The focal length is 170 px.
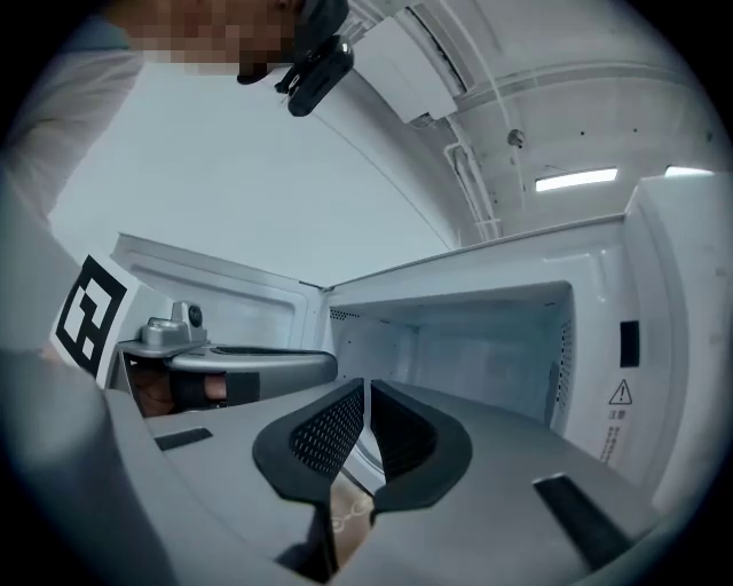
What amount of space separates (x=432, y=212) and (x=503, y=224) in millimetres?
2829

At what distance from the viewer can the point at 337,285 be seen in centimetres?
26.7

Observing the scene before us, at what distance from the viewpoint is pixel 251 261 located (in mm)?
568

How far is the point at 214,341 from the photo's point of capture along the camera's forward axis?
185mm

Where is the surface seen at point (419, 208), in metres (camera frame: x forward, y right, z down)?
(1.617, 0.533, -0.860)

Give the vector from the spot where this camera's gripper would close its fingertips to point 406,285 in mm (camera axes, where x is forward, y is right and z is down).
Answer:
(53, 43, -61)

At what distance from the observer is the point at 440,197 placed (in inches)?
84.43

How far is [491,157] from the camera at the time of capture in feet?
6.404

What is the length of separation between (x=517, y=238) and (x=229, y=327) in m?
0.319

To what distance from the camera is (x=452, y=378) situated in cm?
34.2

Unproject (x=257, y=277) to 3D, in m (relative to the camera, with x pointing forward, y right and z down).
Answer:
(0.222, -0.156, -0.023)

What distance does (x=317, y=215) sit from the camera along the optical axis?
0.785 m

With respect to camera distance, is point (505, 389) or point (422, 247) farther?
point (422, 247)

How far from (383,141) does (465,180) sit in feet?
3.675

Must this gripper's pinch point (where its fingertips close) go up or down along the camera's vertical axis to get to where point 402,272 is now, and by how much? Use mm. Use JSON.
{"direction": "up", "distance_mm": 73}

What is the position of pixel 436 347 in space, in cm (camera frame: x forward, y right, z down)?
(39.1, 16.8, 13.0)

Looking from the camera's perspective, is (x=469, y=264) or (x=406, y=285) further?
(x=406, y=285)

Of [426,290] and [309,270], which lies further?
[309,270]

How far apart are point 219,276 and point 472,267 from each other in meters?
0.288

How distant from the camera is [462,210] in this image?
2.766 m

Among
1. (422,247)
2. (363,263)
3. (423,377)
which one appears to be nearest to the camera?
(423,377)

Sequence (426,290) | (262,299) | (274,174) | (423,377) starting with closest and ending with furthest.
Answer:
(426,290) < (262,299) < (423,377) < (274,174)

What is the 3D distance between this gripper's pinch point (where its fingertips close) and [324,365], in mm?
21

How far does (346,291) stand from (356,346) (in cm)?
13.3

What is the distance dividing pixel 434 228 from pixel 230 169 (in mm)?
1899

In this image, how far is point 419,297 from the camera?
145 millimetres

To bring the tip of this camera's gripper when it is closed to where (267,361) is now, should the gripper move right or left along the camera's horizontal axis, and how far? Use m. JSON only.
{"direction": "left", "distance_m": 0.048}
